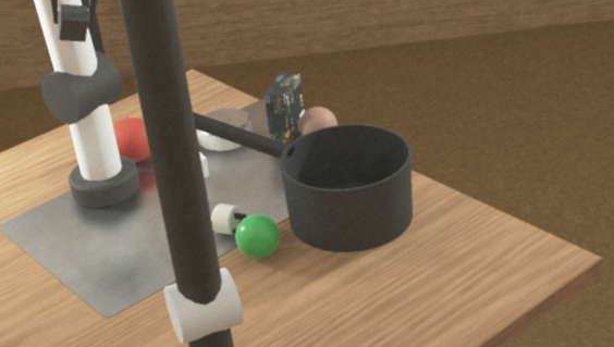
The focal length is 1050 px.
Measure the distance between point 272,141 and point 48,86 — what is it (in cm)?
31.9

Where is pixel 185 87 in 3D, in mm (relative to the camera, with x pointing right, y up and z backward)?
(-98, 70, -847)

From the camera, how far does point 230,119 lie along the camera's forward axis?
5.313 ft

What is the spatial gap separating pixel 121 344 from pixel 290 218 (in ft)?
0.94

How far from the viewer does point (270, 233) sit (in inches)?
52.25

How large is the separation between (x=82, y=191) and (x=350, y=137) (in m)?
0.39

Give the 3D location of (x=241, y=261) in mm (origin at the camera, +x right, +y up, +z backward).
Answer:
(-85, -114, -1354)

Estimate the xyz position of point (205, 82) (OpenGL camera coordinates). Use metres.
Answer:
(-0.178, 0.160, -1.828)

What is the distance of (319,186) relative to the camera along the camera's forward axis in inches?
57.92

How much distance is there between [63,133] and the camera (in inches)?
67.63

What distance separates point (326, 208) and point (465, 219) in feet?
0.65

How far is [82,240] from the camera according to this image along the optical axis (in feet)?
4.70

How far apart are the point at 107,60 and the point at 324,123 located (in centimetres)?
33.4

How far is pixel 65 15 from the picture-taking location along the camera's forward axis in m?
1.29

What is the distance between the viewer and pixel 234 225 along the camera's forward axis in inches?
55.17

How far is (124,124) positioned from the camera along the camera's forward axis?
61.95 inches

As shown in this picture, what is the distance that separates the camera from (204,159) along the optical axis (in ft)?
5.01
